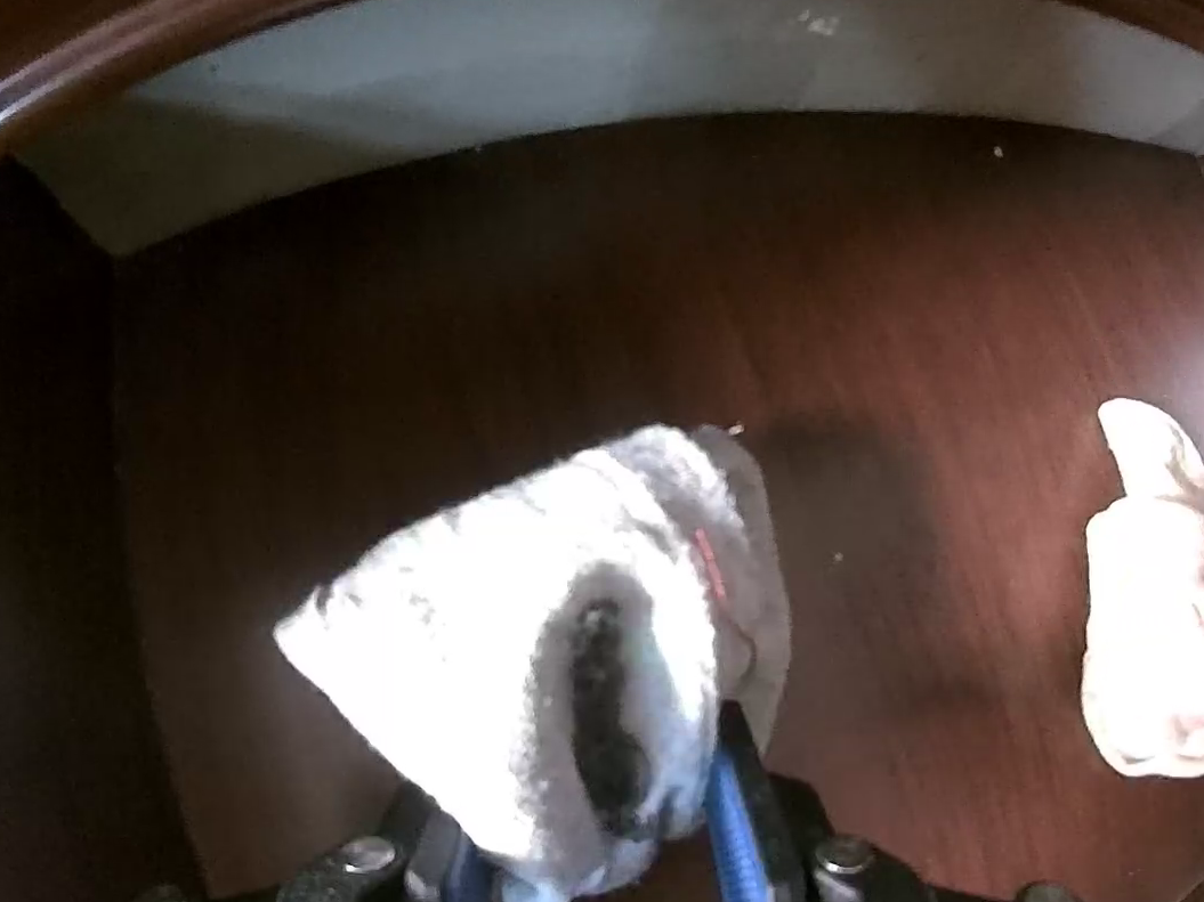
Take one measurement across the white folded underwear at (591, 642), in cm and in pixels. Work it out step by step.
Actual size ≈ 4.9 cm
Opposite edges: (469, 499), (707, 779)
Size in the image = sqrt((707 - 469)^2 + (779 - 499)^2) = 367 px
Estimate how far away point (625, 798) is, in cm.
8.9
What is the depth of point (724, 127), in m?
0.164
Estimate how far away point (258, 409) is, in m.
0.143
